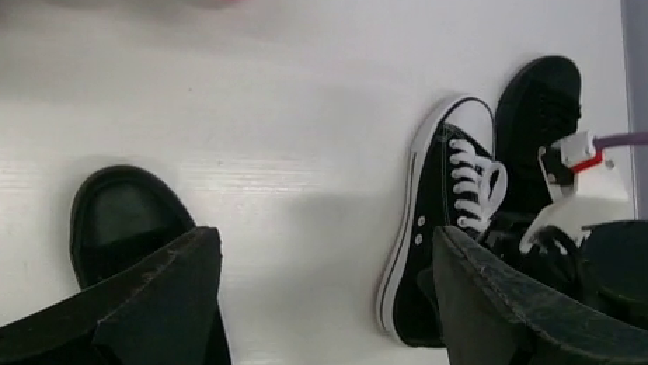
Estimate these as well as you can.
Q1. To bring the all-black shoe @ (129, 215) to the middle of the view, should the viewport pan right or left?
A1. left

Q2. Measuring x from the photo's centre, increasing to the left, is the all-black shoe's horizontal error negative or positive?
A2. positive

